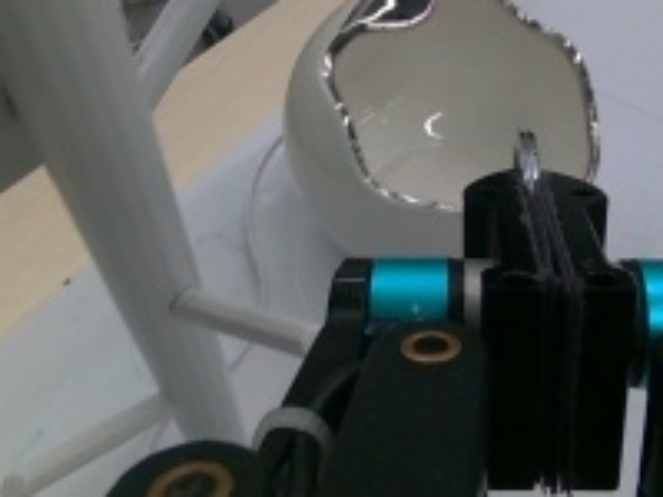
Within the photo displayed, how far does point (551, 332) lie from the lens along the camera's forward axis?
0.267 feet

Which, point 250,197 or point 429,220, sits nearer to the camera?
point 429,220

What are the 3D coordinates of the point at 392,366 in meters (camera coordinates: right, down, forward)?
(0.006, 0.011, 0.071)

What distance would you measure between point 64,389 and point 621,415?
0.899ft

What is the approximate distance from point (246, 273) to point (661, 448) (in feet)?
0.888

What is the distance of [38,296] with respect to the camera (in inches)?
13.96

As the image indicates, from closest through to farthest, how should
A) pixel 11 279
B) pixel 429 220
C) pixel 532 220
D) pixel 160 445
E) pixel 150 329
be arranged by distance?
pixel 532 220, pixel 150 329, pixel 429 220, pixel 160 445, pixel 11 279

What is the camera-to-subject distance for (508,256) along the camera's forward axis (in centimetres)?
8.9

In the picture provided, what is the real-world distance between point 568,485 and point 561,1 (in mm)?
462

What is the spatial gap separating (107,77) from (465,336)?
0.079m

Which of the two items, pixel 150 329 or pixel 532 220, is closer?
pixel 532 220

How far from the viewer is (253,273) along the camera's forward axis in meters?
0.330

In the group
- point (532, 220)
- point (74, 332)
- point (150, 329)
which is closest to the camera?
point (532, 220)

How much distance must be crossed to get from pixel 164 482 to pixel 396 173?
0.278 metres

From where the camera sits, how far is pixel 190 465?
6.3 centimetres

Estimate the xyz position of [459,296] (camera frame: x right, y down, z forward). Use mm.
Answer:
(16, 6, 88)

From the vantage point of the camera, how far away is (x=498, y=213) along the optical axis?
104mm

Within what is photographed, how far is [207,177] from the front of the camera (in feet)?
1.222

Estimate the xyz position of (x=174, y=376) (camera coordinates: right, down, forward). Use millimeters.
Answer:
(-40, 33, 203)

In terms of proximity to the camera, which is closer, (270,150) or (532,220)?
(532,220)

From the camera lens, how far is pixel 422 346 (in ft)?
0.246

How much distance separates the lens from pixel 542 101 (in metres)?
0.320

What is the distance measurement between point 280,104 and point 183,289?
0.899 feet
